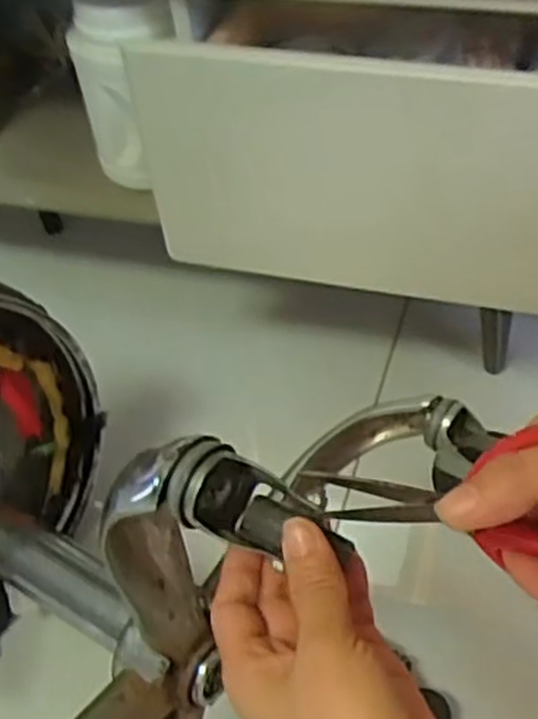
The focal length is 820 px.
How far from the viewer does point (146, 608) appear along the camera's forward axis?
1.454 feet

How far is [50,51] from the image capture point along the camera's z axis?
3.477ft

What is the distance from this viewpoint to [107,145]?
0.850 metres

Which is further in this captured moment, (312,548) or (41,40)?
(41,40)

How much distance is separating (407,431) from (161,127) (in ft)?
1.124

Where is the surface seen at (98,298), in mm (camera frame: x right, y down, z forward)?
(-211, -73, 1049)

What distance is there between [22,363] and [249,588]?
391mm

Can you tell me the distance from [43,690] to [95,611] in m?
0.237

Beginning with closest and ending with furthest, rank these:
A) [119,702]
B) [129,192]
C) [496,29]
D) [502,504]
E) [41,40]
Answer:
1. [502,504]
2. [119,702]
3. [496,29]
4. [129,192]
5. [41,40]

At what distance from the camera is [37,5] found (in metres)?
1.005

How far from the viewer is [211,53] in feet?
2.113

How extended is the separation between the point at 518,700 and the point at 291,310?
52.9 centimetres

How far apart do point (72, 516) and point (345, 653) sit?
21.04 inches

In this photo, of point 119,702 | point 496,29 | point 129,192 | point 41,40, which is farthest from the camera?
point 41,40

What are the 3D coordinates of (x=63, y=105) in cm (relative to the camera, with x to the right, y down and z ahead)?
(-22.3, -27.4, 94.5)

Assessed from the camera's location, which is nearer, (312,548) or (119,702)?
(312,548)

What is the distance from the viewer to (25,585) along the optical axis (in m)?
0.581

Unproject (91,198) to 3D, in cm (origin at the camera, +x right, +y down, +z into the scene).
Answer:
(-18.4, -16.6, 89.1)

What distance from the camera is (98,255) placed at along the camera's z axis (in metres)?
1.135

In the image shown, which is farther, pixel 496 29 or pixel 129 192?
pixel 129 192

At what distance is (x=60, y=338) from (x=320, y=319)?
374mm

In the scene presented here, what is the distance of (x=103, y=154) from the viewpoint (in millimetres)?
860

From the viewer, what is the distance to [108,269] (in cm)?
105.7
